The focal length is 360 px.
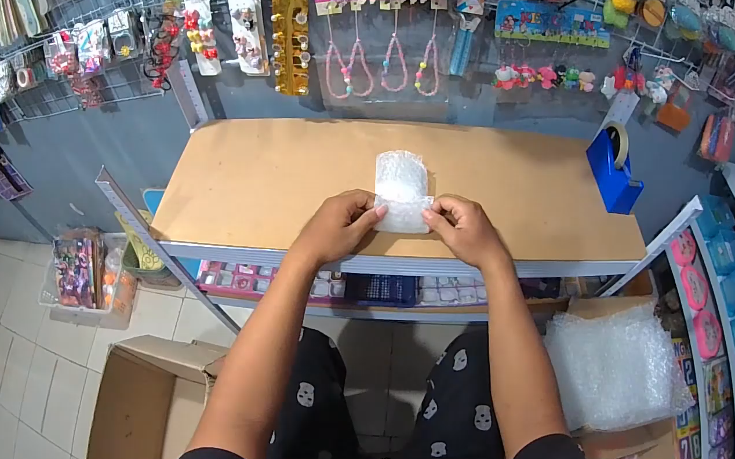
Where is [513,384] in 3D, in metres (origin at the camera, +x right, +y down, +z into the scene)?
(0.182, 0.190, 0.384)

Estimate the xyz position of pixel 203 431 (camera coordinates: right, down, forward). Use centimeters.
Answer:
(-17.0, 21.7, 30.6)

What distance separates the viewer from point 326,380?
604 mm

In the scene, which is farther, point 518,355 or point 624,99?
point 624,99

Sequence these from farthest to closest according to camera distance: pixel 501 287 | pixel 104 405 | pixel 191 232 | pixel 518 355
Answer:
1. pixel 104 405
2. pixel 191 232
3. pixel 501 287
4. pixel 518 355

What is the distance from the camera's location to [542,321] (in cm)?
64.2

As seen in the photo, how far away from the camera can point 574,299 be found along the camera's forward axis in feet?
2.085

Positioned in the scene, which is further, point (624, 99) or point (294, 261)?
point (624, 99)

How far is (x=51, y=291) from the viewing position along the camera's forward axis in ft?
3.507

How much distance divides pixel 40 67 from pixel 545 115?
1159mm

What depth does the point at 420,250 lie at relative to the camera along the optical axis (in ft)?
1.719

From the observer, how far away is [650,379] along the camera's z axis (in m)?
0.545

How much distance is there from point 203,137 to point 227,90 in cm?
10.9

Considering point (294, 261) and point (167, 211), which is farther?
point (167, 211)

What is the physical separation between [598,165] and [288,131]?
61.7cm

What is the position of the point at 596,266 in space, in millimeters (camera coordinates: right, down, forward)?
(392, 65, 519)

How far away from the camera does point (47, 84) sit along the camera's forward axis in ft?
1.939

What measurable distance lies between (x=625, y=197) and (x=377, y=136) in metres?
0.480

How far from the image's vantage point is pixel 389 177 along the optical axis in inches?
22.31

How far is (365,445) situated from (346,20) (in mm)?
1099

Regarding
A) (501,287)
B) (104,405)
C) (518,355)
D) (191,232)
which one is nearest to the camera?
(518,355)

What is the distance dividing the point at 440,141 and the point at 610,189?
345mm

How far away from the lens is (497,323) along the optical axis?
0.435m
